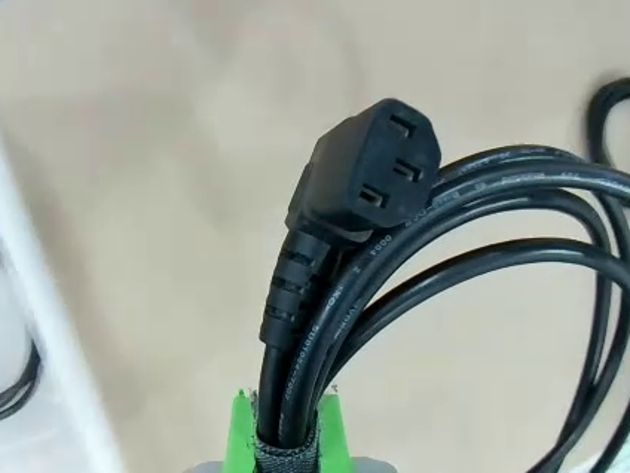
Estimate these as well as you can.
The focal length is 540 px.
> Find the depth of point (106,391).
about 37.8 cm
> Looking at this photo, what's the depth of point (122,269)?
about 37.5 cm
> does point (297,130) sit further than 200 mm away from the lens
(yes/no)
yes
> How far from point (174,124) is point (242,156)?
about 5.5 cm
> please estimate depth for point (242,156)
about 38.9 cm
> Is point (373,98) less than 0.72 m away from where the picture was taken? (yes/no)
yes
